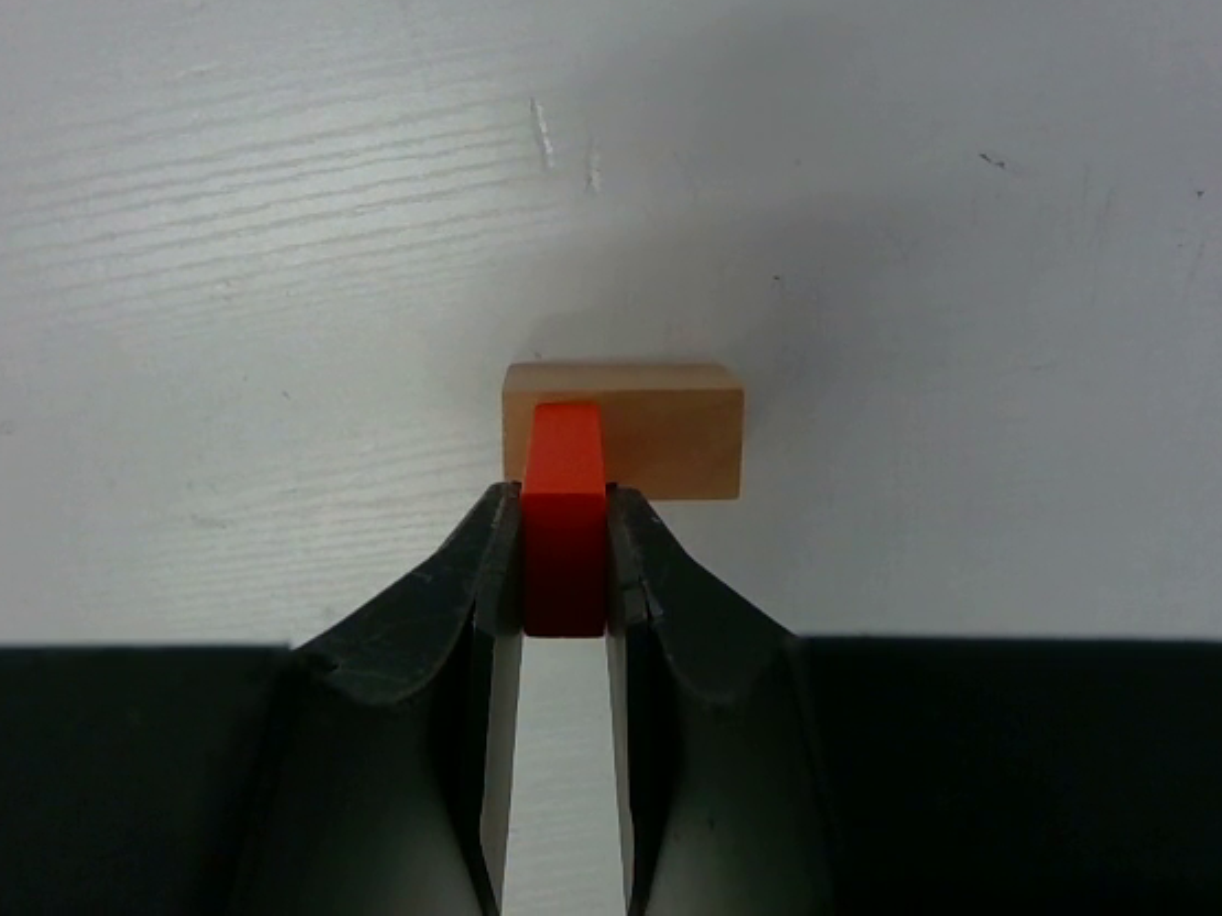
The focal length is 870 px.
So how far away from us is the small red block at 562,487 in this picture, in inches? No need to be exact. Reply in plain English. The camera is separated from the small red block at 562,487 by 5 inches.
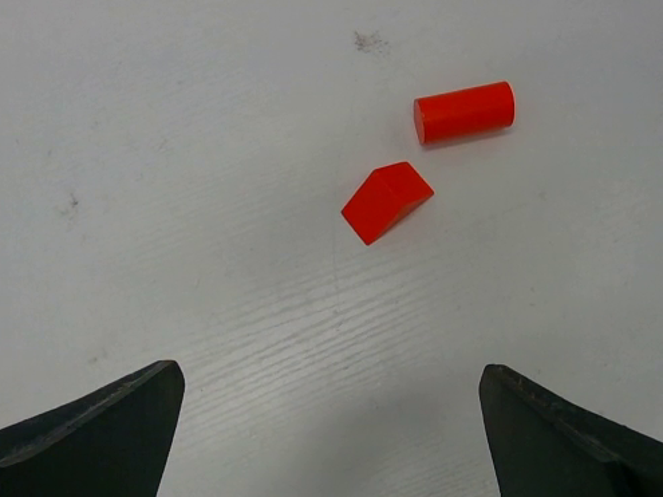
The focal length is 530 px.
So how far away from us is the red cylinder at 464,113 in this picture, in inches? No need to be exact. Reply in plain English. The camera is separated from the red cylinder at 464,113 by 11 inches.
